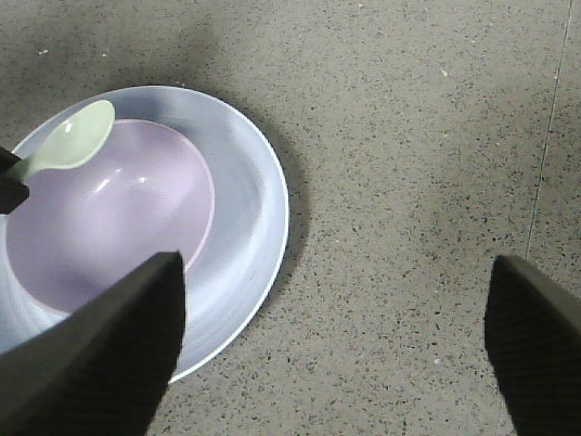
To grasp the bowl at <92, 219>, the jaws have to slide left.
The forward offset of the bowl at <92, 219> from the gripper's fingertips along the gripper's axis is 258 millimeters.
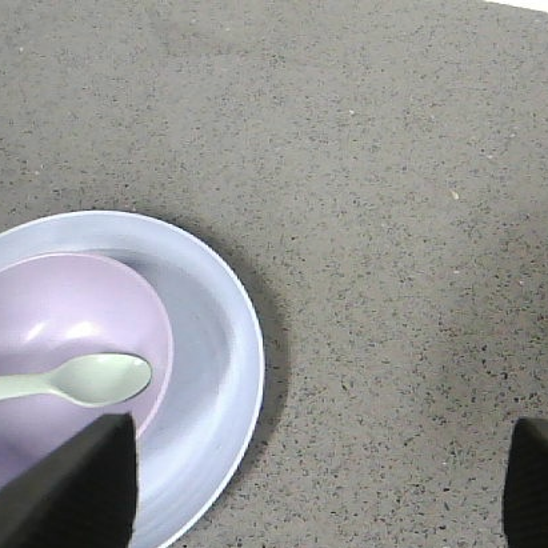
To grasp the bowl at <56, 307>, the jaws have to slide left.
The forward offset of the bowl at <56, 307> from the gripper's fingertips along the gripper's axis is 284 millimeters.
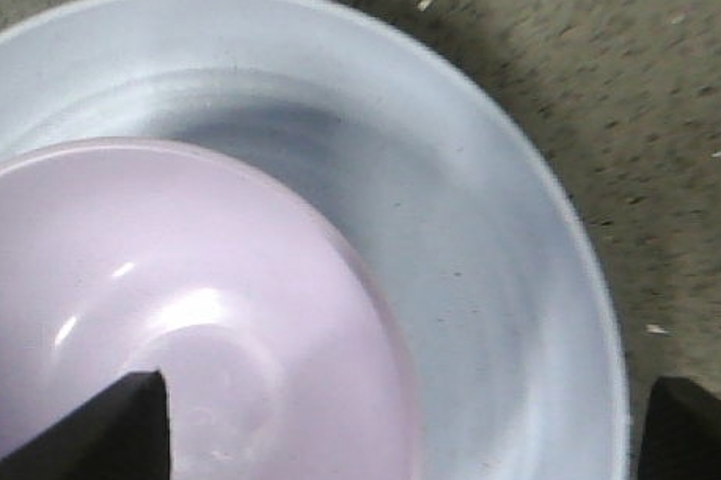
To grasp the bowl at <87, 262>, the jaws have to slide left.
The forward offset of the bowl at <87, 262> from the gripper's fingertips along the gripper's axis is 97 millimeters.
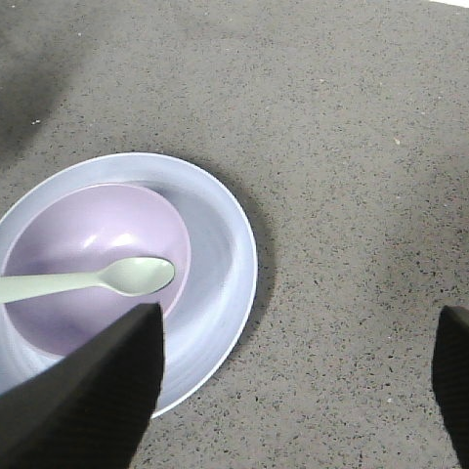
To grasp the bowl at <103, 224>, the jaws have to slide left.
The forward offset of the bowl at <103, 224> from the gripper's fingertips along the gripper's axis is 286 millimeters.
